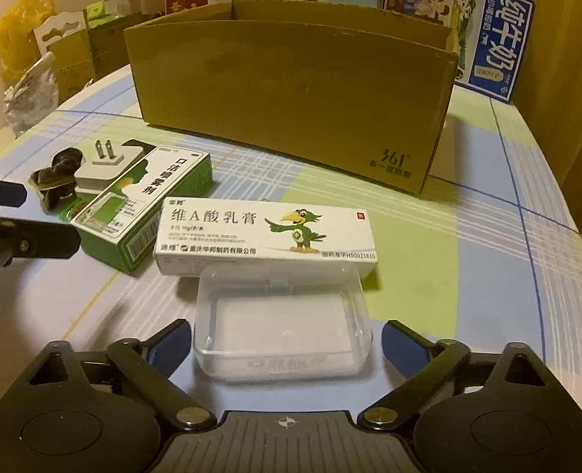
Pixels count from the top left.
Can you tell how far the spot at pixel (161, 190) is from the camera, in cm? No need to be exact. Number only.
21
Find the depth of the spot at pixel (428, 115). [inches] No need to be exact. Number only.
8
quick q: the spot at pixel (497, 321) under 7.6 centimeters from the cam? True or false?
false
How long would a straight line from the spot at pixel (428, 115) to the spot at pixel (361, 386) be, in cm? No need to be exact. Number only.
19
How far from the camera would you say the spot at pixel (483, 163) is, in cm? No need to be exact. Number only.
31
